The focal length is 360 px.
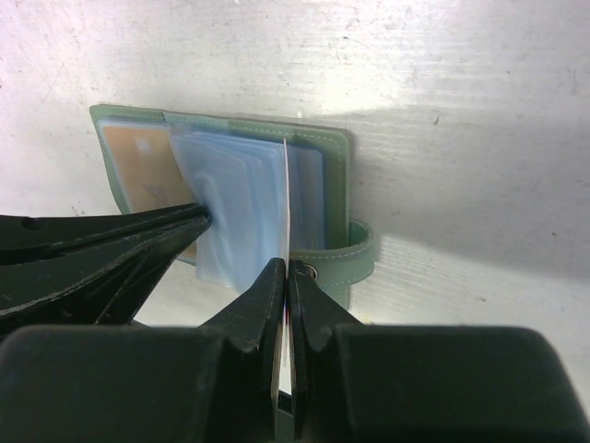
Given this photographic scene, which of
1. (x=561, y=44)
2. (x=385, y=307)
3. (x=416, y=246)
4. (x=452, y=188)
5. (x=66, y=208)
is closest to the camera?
(x=561, y=44)

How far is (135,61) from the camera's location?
17.9 centimetres

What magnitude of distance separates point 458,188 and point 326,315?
0.265 ft

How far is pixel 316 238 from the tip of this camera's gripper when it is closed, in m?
0.03

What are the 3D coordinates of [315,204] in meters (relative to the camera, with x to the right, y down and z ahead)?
(0.010, -0.007, 0.164)

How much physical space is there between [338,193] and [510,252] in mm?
71

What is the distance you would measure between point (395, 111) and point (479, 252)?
66 mm

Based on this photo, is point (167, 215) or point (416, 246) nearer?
point (416, 246)

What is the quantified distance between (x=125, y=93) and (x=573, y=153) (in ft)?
0.66

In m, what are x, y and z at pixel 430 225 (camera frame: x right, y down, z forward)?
(0.057, 0.002, 0.149)

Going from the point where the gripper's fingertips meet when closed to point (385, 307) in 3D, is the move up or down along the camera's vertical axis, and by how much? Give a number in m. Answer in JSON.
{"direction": "down", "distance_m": 0.026}

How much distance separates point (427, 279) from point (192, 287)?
169mm

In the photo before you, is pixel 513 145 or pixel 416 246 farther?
pixel 416 246

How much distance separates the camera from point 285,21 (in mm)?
134

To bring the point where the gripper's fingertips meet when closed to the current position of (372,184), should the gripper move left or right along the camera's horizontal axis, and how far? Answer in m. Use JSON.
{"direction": "right", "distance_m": 0.036}

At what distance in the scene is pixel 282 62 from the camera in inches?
5.64

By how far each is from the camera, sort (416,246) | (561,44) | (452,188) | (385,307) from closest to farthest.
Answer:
(561,44), (452,188), (416,246), (385,307)

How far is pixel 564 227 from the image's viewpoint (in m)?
0.12

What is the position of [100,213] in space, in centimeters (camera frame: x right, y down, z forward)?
(-14.5, -0.5, 27.3)

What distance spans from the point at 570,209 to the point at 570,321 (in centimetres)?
5.0

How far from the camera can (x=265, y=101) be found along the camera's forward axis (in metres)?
0.16

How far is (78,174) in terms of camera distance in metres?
0.26

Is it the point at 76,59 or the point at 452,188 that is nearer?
the point at 452,188

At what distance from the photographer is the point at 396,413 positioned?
29 millimetres

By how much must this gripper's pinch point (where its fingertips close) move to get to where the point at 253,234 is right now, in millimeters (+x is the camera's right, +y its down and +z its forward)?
(-18, -11, 42)

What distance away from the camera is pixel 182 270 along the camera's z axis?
0.26m

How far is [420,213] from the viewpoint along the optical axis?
0.15 meters
